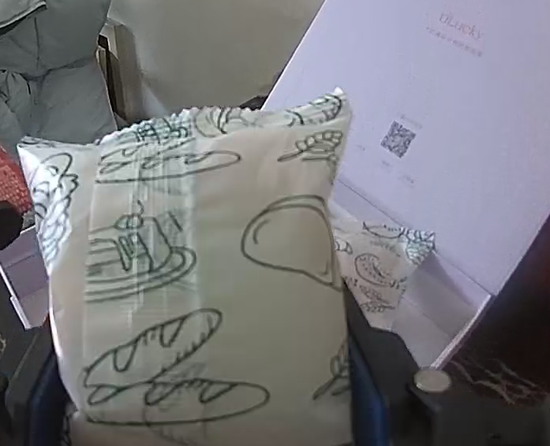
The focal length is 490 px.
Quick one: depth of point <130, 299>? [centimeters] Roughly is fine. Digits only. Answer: 8
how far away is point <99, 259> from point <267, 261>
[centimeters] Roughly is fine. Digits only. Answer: 3
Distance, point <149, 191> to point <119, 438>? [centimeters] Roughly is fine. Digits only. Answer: 5
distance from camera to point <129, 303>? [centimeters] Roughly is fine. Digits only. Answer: 8
